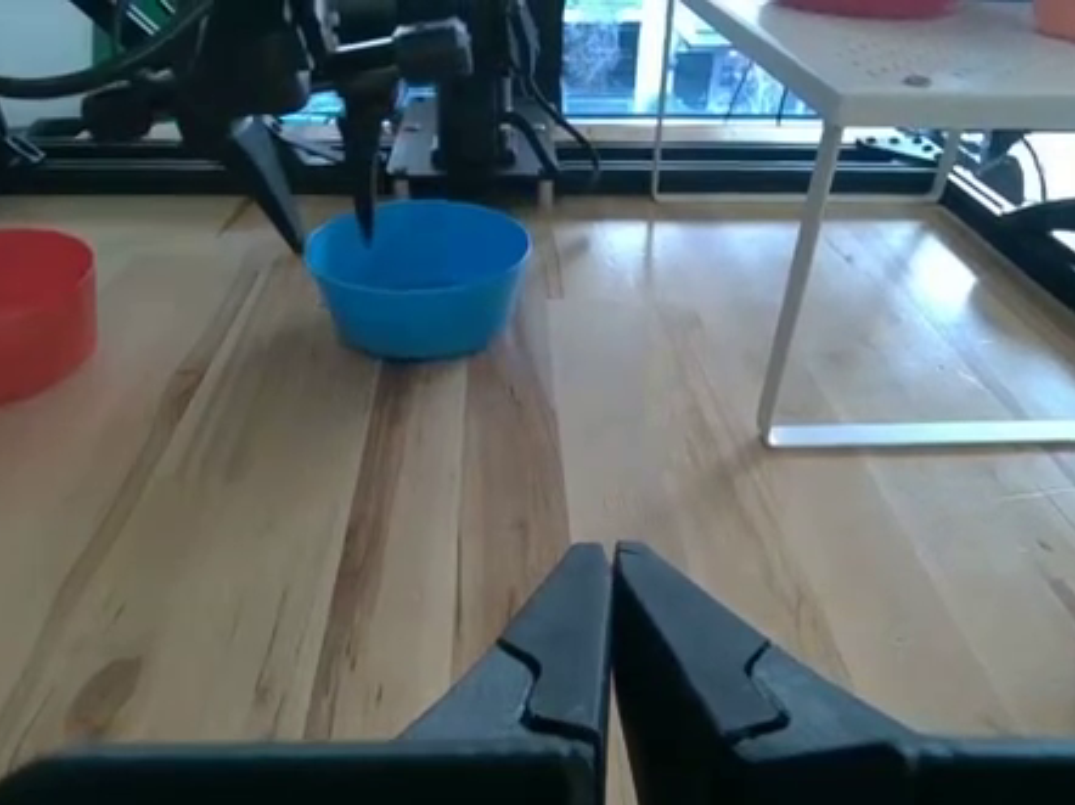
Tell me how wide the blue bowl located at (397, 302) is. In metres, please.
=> I'd put it at 0.100 metres.
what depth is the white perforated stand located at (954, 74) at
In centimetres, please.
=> Estimated at 28.7 centimetres.
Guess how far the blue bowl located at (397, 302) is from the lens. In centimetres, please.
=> Approximately 37.9 centimetres.
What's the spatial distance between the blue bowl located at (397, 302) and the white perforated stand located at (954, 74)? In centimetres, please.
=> They're about 24.7 centimetres apart.
